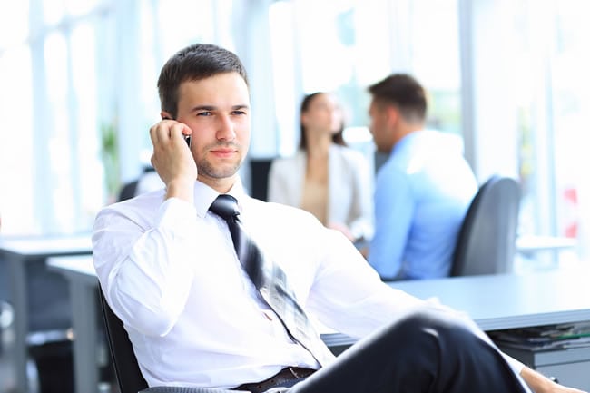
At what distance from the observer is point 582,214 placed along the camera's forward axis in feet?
23.5

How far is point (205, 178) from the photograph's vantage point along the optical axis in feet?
10.4

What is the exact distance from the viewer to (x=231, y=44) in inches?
489

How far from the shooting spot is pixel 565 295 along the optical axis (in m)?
3.84

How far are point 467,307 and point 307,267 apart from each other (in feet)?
1.70

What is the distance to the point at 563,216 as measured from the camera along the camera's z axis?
24.9 feet

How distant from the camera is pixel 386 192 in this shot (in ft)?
17.6

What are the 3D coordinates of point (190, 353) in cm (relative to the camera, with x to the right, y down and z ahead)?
(-21, 32, 284)

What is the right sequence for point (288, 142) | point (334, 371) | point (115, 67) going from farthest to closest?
point (115, 67) > point (288, 142) > point (334, 371)

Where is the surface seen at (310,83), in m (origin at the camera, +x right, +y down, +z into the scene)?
(0.13, -0.93, 11.44)

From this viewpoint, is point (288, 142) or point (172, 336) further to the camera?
point (288, 142)

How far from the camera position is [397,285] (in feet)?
13.7

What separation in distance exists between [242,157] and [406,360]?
0.96m

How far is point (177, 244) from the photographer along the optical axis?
9.06 ft

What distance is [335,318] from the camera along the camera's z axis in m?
3.29

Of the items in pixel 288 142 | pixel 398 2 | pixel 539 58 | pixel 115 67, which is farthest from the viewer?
pixel 115 67

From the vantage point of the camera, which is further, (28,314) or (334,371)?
(28,314)

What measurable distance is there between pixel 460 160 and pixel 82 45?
433 inches

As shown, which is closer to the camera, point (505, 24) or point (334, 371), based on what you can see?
point (334, 371)

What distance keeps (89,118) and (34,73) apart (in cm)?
137

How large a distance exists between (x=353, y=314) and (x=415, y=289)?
85cm

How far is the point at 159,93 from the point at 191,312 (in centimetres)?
65

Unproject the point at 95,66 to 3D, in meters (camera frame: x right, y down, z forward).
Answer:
(-2.27, -1.48, 15.77)
